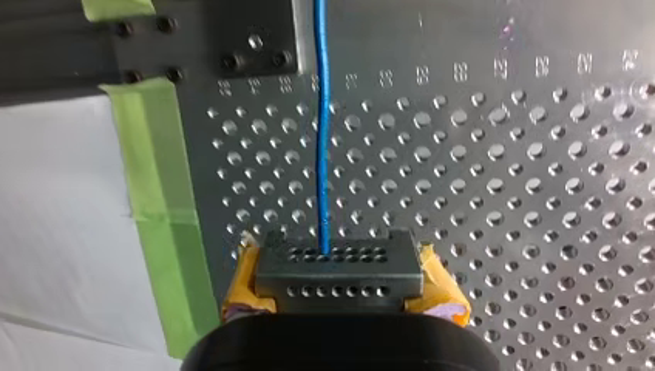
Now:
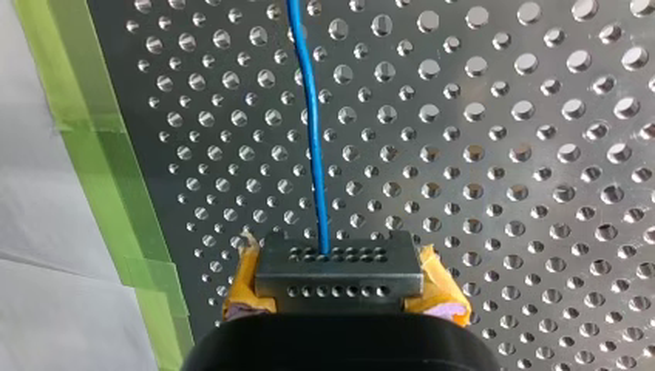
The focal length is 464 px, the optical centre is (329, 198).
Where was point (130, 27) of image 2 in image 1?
[217, 144]
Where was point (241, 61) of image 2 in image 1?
[307, 175]
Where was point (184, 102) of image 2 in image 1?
[253, 204]
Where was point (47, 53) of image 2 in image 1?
[138, 158]
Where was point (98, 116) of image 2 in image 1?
[174, 211]
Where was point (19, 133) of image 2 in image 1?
[96, 220]
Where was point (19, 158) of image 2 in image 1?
[90, 241]
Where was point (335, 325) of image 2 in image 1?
on the gripper
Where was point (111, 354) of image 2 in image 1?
out of view
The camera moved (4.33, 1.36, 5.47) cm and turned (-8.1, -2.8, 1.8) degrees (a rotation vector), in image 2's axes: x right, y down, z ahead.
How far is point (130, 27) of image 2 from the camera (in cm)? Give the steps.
Same point in image 1: (217, 144)
Lens distortion: small
Corrected for the turn = (217, 144) rotated by (8.1, 2.8, -1.8) degrees = (235, 80)
Disparity in x = 235 - 130 = 105 px
Pixels from centre = 235 - 329 = -94 px
Depth = (focal length × move right - pixels from centre × move ahead) / disparity = (464 × 4.33 - (-94) × 5.47) / 105 = (2009.12 - (-514.18)) / 105 = 2523.3 / 105 = 24.0 cm
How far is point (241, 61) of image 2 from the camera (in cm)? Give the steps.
Same point in image 1: (307, 175)
Lens distortion: small
Corrected for the turn = (307, 175) rotated by (8.1, 2.8, -1.8) degrees = (328, 109)
Disparity in x = 328 - 241 = 87 px
Pixels from centre = 328 - 329 = -1 px
Depth = (focal length × move right - pixels from centre × move ahead) / disparity = (464 × 4.33 - (-1) × 5.47) / 87 = (2009.12 - (-5.47)) / 87 = 2014.59 / 87 = 23.2 cm
